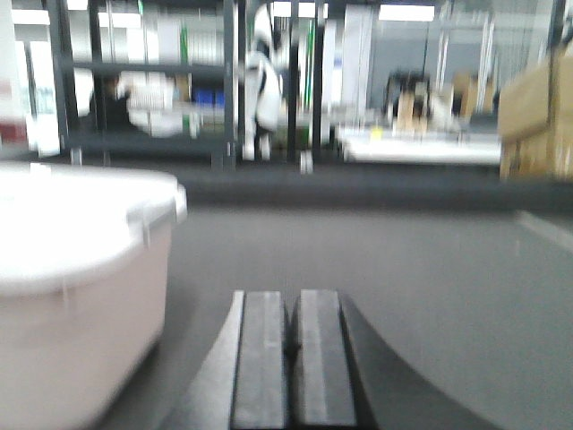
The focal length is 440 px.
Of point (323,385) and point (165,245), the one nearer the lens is point (323,385).
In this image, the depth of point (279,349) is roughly 8.7 centimetres.
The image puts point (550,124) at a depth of 110.9 centimetres.
